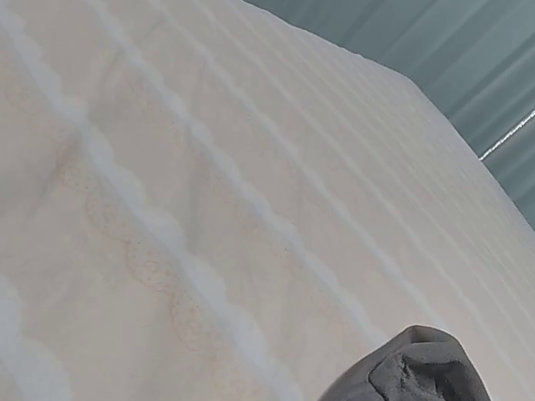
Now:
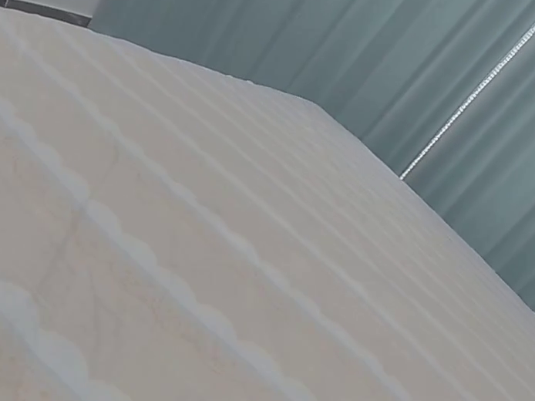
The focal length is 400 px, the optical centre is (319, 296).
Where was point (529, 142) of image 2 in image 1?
out of view
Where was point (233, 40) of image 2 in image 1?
[331, 5]
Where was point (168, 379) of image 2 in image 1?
[371, 297]
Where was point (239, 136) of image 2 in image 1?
[368, 115]
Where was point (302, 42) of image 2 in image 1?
[399, 15]
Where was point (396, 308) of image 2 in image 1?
[486, 278]
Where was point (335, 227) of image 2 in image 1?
[442, 205]
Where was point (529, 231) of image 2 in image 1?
out of view
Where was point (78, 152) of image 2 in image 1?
[281, 123]
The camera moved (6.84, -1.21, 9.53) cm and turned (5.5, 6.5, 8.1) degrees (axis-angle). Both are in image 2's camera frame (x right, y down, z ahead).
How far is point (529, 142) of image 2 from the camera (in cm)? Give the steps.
Match in image 1: out of view, so can't triangulate
Estimated depth ≈ 117.8 cm
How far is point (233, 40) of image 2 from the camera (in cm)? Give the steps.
Match in image 1: (331, 5)
Lens distortion: too large to triangulate
Estimated depth ≈ 141.8 cm
